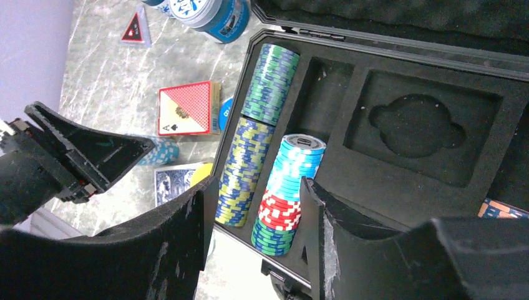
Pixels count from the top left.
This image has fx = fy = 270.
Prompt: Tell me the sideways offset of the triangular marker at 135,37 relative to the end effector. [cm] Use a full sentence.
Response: Relative to the jaws, the side-to-side position of the triangular marker at 135,37 is 20.5 cm to the left.

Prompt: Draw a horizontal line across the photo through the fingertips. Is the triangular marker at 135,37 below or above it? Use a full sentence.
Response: In the photo, the triangular marker at 135,37 is above the fingertips.

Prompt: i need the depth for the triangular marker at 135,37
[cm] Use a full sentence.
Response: The triangular marker at 135,37 is at a depth of 41.8 cm.

